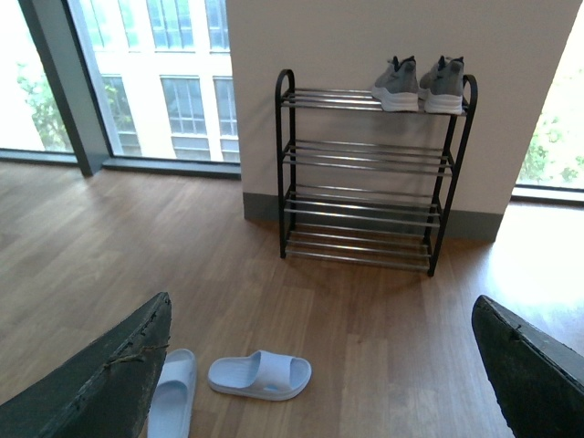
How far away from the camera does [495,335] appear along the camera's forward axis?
0.290ft

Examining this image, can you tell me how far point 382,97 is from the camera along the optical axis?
83.0 centimetres

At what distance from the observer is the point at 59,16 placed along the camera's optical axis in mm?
1451

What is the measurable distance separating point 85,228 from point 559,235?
5.487 ft

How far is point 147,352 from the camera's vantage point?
84 millimetres

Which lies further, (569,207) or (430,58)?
(569,207)

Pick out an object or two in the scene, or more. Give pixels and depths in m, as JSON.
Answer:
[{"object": "slide", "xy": [261, 375], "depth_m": 0.766}]

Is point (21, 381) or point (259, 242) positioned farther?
point (259, 242)

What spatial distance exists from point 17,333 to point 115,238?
41.1cm

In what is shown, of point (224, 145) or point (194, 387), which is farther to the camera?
point (224, 145)

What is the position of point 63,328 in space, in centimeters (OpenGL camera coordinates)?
(-59.1, -27.1, -93.1)

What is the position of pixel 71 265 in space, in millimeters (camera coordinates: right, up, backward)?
(-691, -131, -1131)

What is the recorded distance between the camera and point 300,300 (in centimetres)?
99.6

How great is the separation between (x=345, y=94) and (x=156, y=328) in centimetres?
103.5

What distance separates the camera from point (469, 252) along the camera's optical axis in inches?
46.25

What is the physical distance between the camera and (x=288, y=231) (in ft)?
4.062

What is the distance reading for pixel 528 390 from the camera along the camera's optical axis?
0.078 m

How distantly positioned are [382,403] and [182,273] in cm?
66.0
